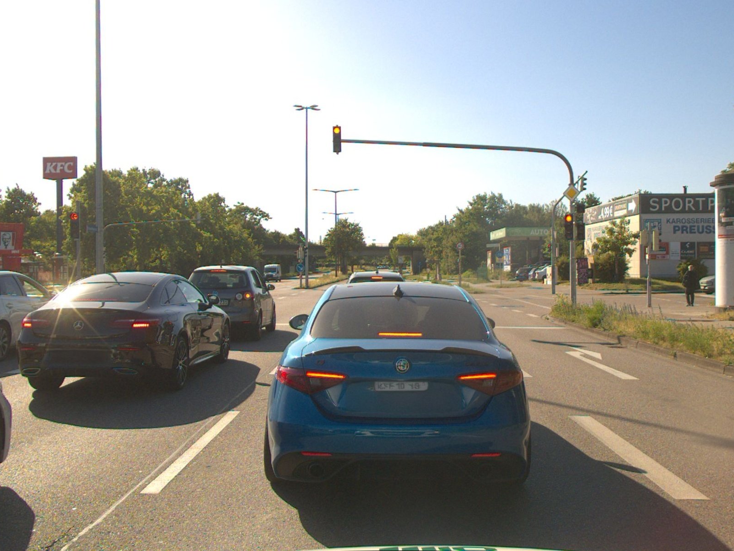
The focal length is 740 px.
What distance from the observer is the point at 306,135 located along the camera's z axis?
6165 cm

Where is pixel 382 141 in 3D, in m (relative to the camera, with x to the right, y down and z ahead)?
(0.53, -4.26, 24.65)

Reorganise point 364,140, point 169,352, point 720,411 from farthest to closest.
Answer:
1. point 364,140
2. point 169,352
3. point 720,411

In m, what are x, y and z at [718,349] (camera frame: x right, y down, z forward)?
(6.23, 1.25, 12.89)

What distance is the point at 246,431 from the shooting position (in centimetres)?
715

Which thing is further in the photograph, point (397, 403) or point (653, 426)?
point (653, 426)

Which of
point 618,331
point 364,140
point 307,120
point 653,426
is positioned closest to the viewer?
point 653,426

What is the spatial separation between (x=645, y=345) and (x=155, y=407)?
35.3ft

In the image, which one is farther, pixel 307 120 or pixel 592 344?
pixel 307 120

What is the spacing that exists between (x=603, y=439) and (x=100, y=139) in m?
22.9

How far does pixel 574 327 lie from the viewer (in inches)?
808

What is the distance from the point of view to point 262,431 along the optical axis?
705cm

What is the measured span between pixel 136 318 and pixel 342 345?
467cm

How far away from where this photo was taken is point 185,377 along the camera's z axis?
31.5ft

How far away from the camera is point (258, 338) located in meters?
16.3

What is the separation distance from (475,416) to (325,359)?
999mm

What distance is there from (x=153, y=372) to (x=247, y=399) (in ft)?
3.71

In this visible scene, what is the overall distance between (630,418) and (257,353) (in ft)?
25.1

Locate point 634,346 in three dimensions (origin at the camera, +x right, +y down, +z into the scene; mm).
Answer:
(5762, 1464, 15751)

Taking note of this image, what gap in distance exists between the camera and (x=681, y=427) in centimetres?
742

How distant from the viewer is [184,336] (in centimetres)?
988

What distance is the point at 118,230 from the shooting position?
71366mm
